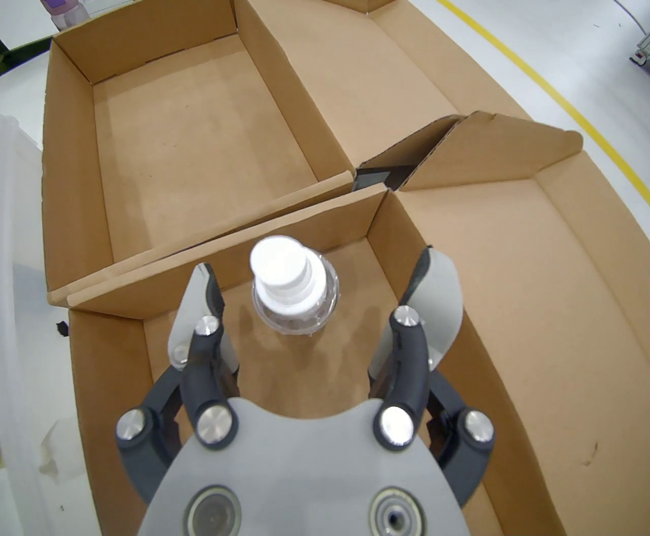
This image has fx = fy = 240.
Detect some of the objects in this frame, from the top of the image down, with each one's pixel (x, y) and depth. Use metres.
- open cardboard box: [170, 127], 0.264 m
- open cardboard box: [552, 342], 0.145 m

